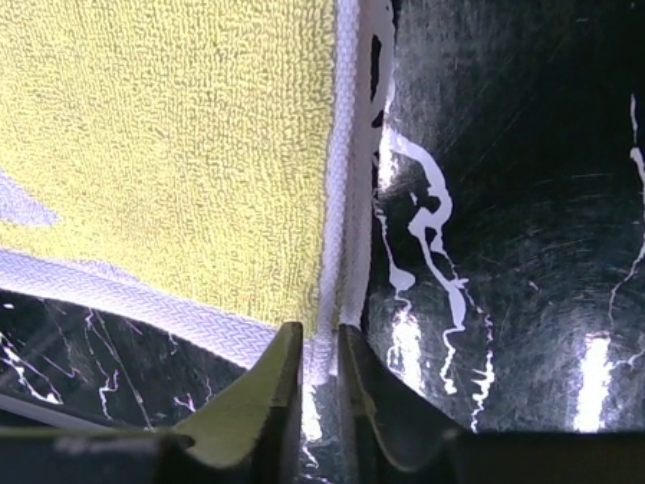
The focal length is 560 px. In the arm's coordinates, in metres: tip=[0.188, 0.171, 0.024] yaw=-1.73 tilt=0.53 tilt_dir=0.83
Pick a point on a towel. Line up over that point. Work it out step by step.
Towel: at (117, 108)
Where the gripper would land: (327, 327)
Error right in the picture ≈ -0.059 m
Error up in the picture ≈ 0.052 m
Picture right, in the arm's axes = (cos(yaw), sin(yaw)) = (cos(-1.73), sin(-1.73)) = (-0.159, -0.987)
Picture up, in the arm's axes = (-sin(yaw), cos(yaw)) = (0.987, -0.159)
Move = error right * picture right + error up * picture up = -0.059 * (-0.159, -0.987) + 0.052 * (0.987, -0.159) = (0.061, 0.050) m
New position = tip + move = (0.188, 0.171) + (0.061, 0.050) = (0.249, 0.221) m
Length of the move = sqrt(0.061^2 + 0.050^2) = 0.079 m
Lined up to begin with (within 0.02 m)? 0.079 >= 0.02, so no
